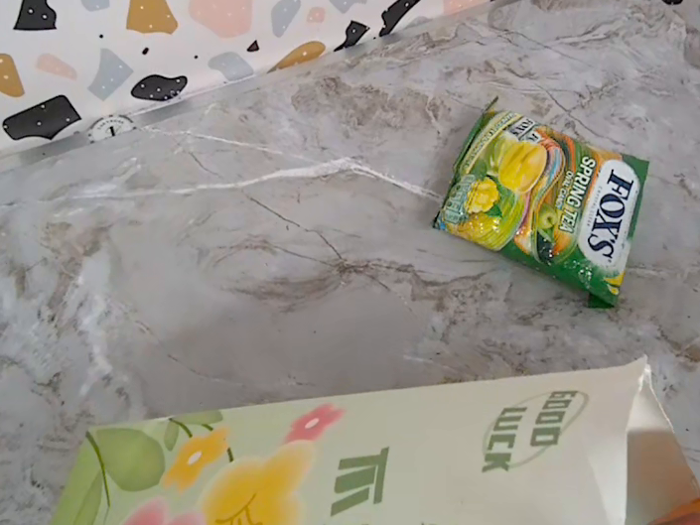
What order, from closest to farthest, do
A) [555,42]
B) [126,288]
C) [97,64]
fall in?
[126,288] < [97,64] < [555,42]

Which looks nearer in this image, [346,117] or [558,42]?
[346,117]

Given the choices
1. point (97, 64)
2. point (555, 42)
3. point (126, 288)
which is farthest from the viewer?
point (555, 42)

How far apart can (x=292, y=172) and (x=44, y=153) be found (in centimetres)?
20.9

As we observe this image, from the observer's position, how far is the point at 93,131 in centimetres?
58.8

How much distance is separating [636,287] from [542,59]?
252 mm

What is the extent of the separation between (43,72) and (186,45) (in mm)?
117

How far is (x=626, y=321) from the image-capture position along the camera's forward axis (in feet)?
1.57

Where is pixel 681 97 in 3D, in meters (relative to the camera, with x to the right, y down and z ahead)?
(0.315, -0.146, 0.614)

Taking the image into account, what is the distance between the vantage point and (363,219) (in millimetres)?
525

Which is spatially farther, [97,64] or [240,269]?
[97,64]

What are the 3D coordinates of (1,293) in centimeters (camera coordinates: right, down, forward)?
(-24.4, 2.0, 48.1)

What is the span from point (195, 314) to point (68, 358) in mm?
85

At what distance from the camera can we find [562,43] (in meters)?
0.66

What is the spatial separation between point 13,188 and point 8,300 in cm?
10.0

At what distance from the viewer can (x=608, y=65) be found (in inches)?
25.13

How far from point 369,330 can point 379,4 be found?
341 mm

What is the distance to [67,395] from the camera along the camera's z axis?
0.44 m

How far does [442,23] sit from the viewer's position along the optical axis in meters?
0.69

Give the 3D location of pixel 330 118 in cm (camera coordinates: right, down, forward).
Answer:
(-1.7, -11.8, 58.6)

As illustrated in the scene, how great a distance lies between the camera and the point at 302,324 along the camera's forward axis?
0.47 metres

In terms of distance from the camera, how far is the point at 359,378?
17.75 inches

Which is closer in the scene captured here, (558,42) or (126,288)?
(126,288)
